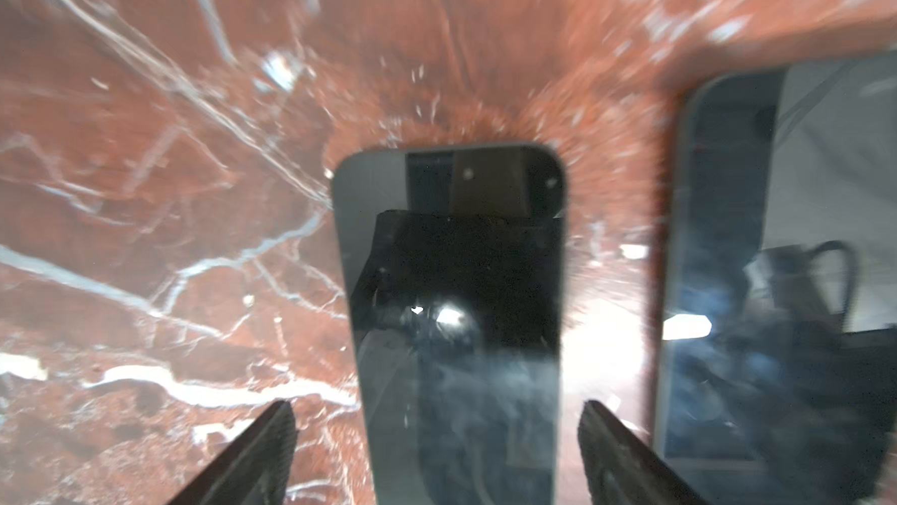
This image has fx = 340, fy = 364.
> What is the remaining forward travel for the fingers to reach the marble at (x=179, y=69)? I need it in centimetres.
6.0cm
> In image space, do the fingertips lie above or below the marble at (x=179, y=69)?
below
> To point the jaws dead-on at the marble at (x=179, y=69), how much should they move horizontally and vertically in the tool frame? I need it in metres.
0.083m to the left, then 0.082m up
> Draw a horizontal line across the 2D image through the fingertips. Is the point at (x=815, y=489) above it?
no
